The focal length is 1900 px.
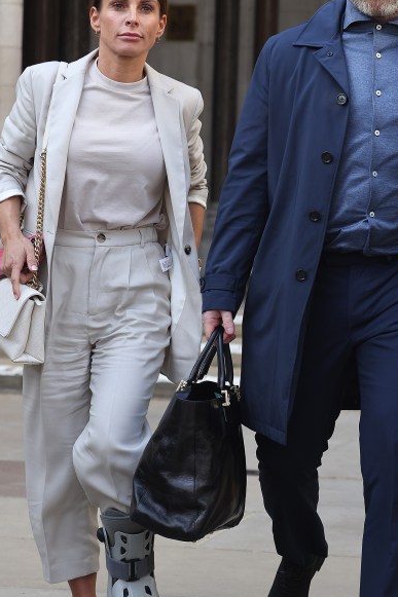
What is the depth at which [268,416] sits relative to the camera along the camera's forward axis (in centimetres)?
479

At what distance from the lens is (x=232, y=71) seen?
1746 centimetres

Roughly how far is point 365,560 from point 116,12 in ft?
5.18

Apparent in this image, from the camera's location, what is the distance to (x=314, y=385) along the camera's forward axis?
4.84m

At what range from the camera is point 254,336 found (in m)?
4.84

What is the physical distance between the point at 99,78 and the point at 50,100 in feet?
0.50

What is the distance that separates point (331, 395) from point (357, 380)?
141 millimetres

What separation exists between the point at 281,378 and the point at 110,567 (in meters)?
0.71

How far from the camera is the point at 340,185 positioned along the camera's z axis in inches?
187

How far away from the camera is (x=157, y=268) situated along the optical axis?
5.08m

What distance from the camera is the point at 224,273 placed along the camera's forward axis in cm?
488

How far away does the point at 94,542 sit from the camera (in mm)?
5129

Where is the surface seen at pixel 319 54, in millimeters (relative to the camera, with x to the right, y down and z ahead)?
(307, -622, 4827)

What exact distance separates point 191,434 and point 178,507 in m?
0.18

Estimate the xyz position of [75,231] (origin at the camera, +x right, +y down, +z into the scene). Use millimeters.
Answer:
(-328, -178, 5051)

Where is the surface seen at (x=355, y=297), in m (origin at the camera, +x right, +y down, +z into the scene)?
(0.39, 0.00, 4.75)

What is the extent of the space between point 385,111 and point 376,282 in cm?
43

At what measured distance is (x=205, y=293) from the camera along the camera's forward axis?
490cm
